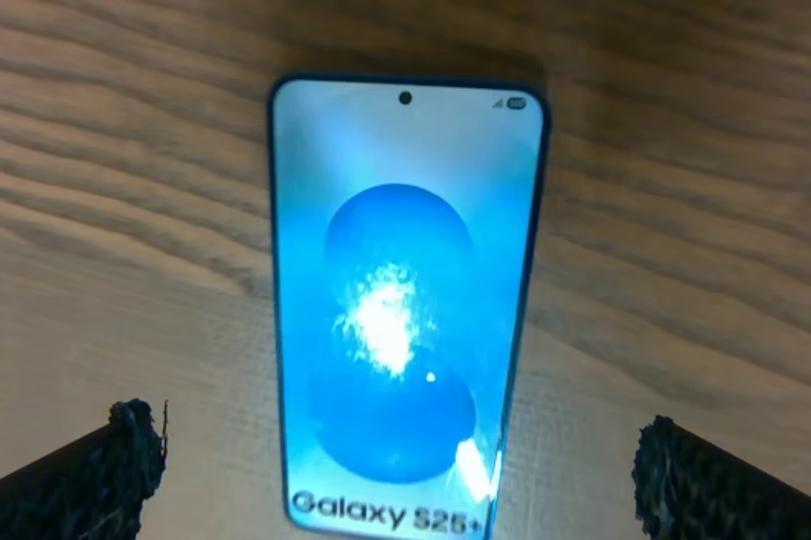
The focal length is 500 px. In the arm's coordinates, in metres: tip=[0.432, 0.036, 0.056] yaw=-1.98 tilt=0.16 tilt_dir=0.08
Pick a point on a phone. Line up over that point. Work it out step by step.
Phone: pixel (406, 154)
Spot straight below the gripper: (409, 332)
Offset right in the image ~ -0.003 m
Offset up in the image ~ 0.051 m
Image right, in the arm's axes = (cos(yaw), sin(yaw)) = (cos(-1.98), sin(-1.98)) = (-0.398, -0.917)
Image up, in the arm's axes = (-sin(yaw), cos(yaw)) = (0.917, -0.398)
Move = offset right * image right + offset up * image up = -0.003 * (-0.398, -0.917) + 0.051 * (0.917, -0.398) = (0.048, -0.018) m
Goal = tip + move = (0.432, 0.036) + (0.048, -0.018) = (0.480, 0.018) m
Distance to move = sqrt(0.048**2 + (-0.018)**2) = 0.051 m
Lined up already (within 0.02 m)? 0.051 >= 0.02, so no
